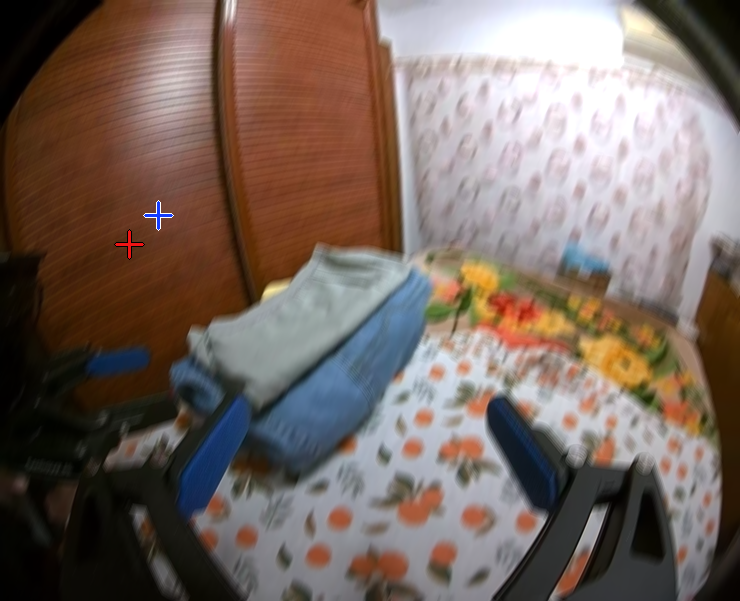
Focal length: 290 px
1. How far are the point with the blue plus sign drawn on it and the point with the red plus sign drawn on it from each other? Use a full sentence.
Measured in 3D, the distance from the point with the blue plus sign drawn on it to the point with the red plus sign drawn on it is 114 mm.
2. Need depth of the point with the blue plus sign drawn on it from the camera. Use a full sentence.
The point with the blue plus sign drawn on it lies at roughly 648 mm from the camera.
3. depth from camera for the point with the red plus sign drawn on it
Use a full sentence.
From where the picture was taken, the point with the red plus sign drawn on it is about 604 mm away.
